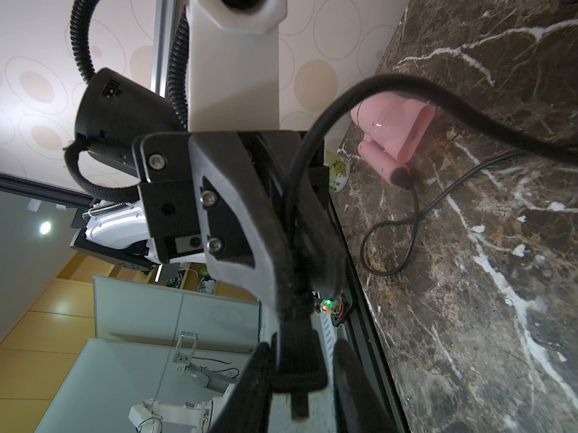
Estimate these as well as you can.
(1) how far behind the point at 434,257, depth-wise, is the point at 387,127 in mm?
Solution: 56
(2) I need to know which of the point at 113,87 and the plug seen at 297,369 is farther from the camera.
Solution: point at 113,87
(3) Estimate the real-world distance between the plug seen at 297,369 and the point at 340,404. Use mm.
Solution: 16
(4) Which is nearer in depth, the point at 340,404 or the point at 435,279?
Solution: point at 340,404
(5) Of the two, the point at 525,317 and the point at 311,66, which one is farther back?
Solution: point at 311,66
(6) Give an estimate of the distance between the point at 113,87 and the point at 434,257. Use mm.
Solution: 320
